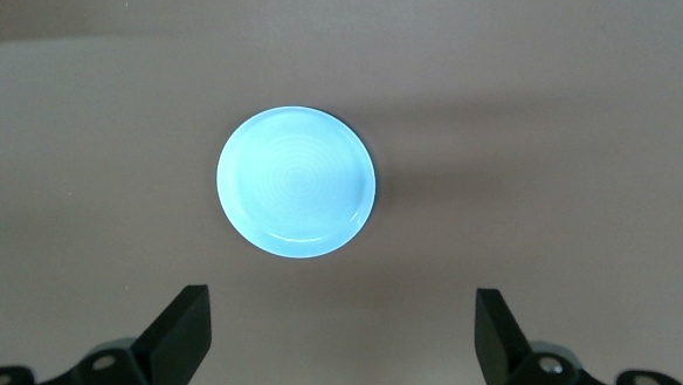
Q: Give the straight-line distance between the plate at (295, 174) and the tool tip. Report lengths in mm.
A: 383 millimeters away.
